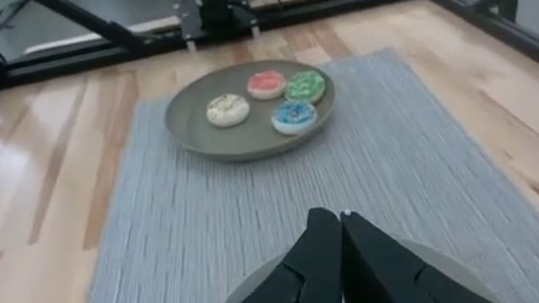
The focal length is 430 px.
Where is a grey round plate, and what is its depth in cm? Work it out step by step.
Pixel: (248, 142)
Endpoints: (167, 126), (334, 96)
Size in the image = sqrt((334 - 167)^2 + (126 - 96)^2) = 170 px
Physical size ≈ 19.4 cm
Depth = focal length * physical size / size in the image = 430 * 19.4 / 170 = 49.1 cm
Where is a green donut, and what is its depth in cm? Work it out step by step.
Pixel: (306, 83)
Endpoints: (286, 87), (324, 87)
Size in the image = 324 - 286 = 38 px
Physical size ≈ 4.5 cm
Depth = focal length * physical size / size in the image = 430 * 4.5 / 38 = 50.9 cm
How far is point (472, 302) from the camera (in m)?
0.062
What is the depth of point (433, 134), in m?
0.436
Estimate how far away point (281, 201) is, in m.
0.385
